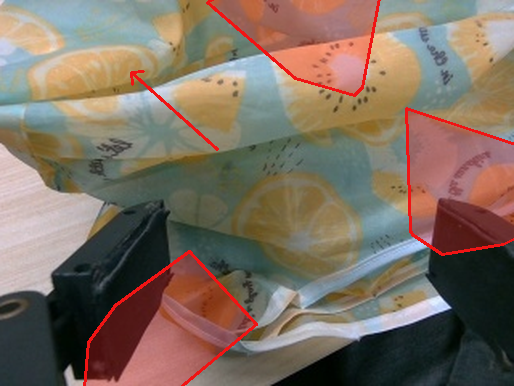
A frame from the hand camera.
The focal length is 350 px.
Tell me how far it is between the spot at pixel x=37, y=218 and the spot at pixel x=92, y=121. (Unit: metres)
0.136 metres
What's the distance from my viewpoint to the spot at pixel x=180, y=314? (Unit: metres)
0.133 metres
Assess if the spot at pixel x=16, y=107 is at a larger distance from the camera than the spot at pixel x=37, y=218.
No
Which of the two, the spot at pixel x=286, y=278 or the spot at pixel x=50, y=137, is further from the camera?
The spot at pixel x=286, y=278
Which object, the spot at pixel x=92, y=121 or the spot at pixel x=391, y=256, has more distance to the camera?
The spot at pixel x=391, y=256
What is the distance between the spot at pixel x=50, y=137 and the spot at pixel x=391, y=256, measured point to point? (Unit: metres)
0.127 metres
